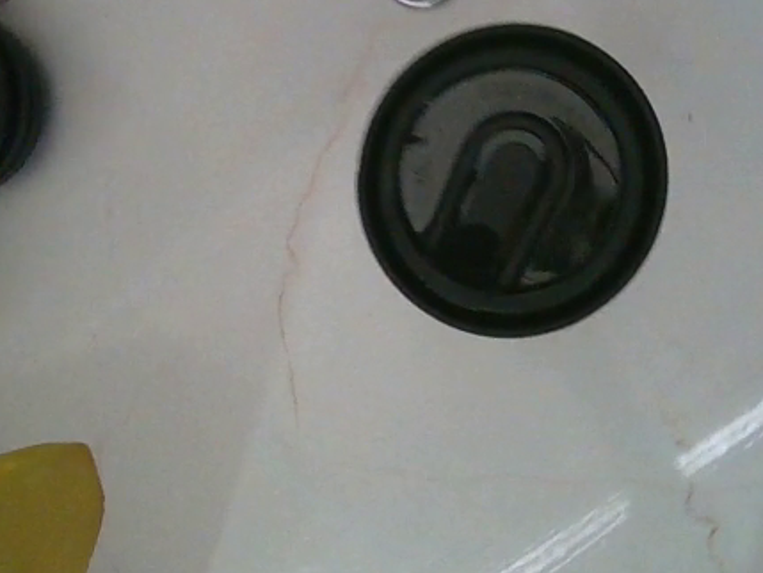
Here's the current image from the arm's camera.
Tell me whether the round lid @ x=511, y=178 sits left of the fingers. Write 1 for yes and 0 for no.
0
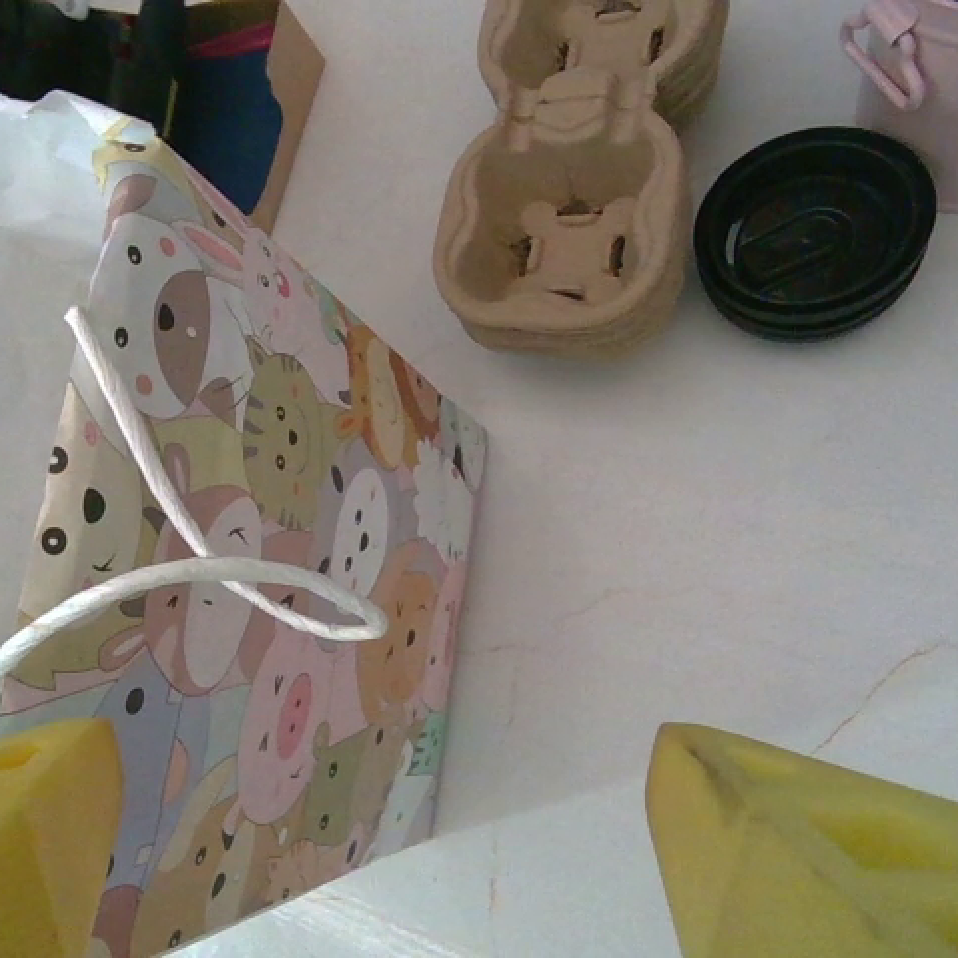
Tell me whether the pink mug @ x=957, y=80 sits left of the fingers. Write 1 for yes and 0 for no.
0
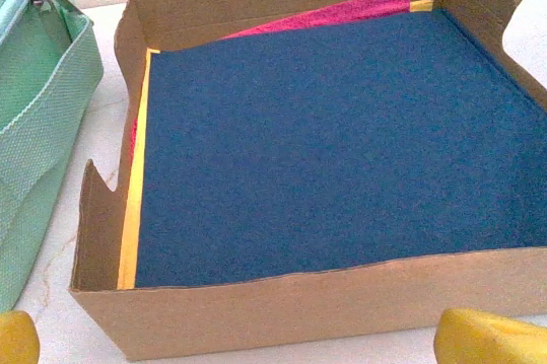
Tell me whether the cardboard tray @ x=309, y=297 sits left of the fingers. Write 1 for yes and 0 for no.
0
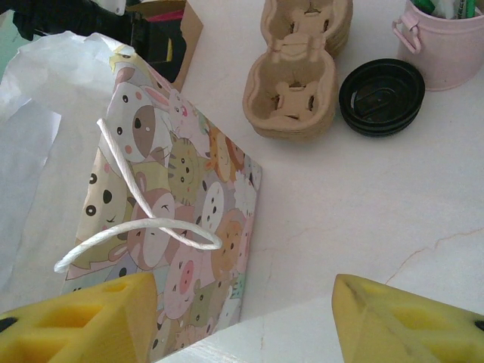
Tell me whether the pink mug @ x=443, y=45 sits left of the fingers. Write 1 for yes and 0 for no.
0
